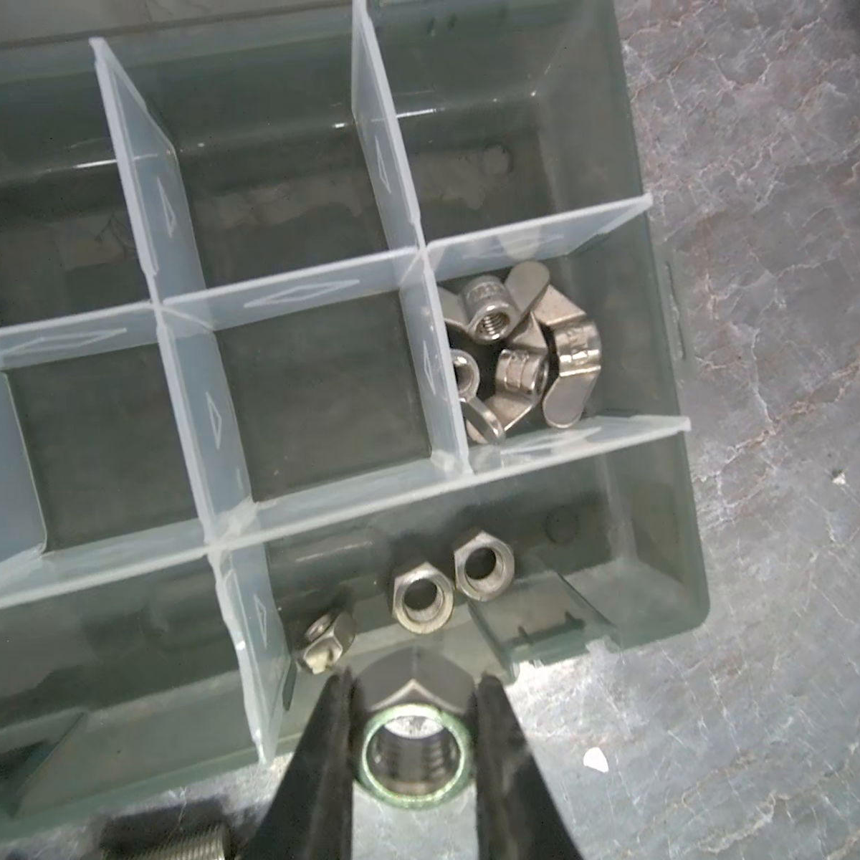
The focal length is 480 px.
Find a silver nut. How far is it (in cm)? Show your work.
Position in the image: (486, 568)
Edges: (482, 530), (486, 600)
Size in the image = sqrt((486 - 482)^2 + (600 - 530)^2) = 70 px
Actual size ≈ 2.5 cm
Depth = focal length * actual size / size in the image = 480 * 2.5 / 70 = 17.1 cm
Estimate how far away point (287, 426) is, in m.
0.18
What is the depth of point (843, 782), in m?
0.23
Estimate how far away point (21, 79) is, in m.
0.13
